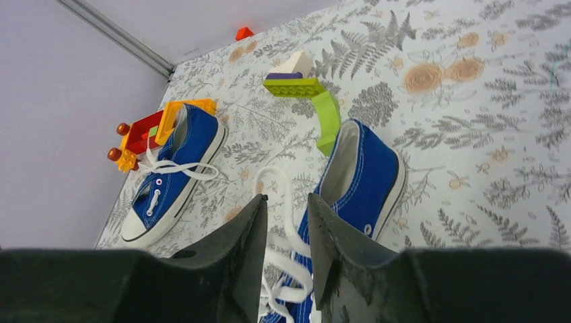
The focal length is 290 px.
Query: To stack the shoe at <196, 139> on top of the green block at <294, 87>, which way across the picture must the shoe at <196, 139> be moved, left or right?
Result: Right
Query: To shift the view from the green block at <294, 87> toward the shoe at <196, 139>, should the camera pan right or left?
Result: Left
